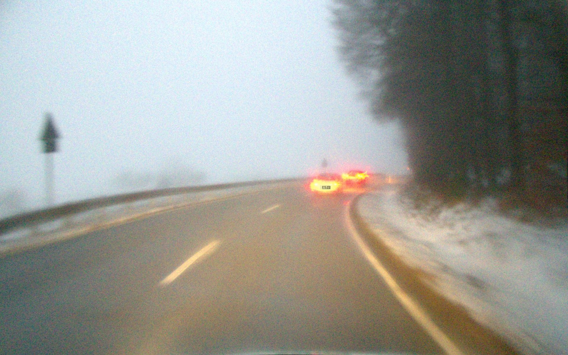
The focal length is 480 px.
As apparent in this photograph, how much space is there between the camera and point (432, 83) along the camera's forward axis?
21.0m

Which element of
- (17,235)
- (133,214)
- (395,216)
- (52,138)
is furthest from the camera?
(395,216)

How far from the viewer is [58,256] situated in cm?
854

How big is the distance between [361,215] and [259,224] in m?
4.72

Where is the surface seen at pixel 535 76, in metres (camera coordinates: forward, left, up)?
(12.67, -6.53, 2.47)

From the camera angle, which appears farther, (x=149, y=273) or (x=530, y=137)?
(x=530, y=137)

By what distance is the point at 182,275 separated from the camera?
23.6 ft

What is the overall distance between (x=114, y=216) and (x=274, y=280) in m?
9.57

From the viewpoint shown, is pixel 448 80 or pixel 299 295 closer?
pixel 299 295

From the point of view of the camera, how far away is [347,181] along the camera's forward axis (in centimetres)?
4244

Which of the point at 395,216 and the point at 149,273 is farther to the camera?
the point at 395,216

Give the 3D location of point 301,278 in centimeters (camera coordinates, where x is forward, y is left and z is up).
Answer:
(708, -19, -147)

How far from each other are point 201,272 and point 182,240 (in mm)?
3408

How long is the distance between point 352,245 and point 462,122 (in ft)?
36.9

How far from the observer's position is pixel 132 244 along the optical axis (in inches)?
389

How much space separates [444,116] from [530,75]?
32.9 feet

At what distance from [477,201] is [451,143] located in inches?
247

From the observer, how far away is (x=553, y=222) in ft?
36.8

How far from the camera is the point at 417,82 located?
2499 centimetres

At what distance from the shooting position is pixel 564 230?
34.8ft

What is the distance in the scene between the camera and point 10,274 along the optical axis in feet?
22.8

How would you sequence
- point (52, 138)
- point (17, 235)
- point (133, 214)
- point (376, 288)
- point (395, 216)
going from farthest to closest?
point (395, 216), point (133, 214), point (52, 138), point (17, 235), point (376, 288)

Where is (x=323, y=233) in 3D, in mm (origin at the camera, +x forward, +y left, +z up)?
(12436, -901, -1468)
